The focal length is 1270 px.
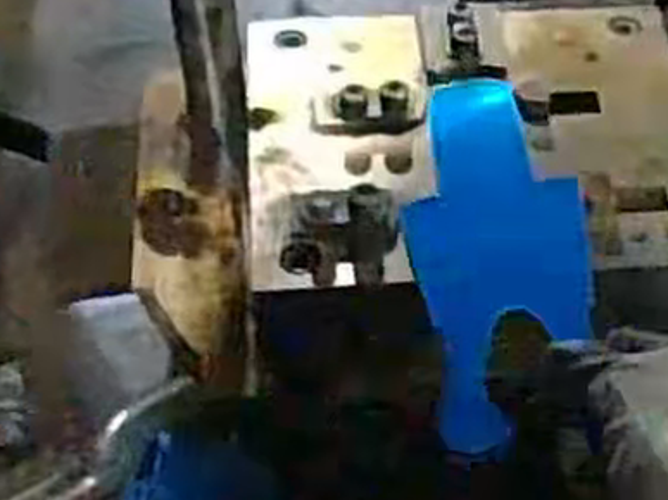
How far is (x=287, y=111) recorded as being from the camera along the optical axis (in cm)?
56.6

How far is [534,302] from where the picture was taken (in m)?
0.48

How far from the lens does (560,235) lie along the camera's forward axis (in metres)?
0.50

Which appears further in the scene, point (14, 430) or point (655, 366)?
point (14, 430)

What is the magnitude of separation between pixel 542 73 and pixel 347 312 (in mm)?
154

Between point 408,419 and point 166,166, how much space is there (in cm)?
20.0

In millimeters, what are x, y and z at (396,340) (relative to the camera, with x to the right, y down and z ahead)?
(24, 35, 490)

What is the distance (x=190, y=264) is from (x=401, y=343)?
0.413 feet

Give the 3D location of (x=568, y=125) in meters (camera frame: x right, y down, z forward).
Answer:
(0.103, -0.055, 0.549)

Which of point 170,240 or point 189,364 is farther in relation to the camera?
point 170,240

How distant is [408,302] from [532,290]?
49 millimetres

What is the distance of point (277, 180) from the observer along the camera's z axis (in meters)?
0.54

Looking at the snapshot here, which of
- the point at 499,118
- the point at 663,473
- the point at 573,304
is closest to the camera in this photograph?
the point at 663,473

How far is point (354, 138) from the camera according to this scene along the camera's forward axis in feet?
1.81

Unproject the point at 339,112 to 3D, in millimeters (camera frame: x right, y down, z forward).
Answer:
(2, -60, 560)

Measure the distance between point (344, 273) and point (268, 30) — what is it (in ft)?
0.51

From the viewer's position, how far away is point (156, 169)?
0.61 meters

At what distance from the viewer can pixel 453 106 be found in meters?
0.56

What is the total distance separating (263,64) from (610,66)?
0.525 feet

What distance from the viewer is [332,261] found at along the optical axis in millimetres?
512

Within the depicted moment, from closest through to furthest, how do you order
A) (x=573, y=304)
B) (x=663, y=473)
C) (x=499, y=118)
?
(x=663, y=473) < (x=573, y=304) < (x=499, y=118)

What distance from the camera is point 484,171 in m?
0.53

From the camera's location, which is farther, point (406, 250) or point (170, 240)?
point (170, 240)
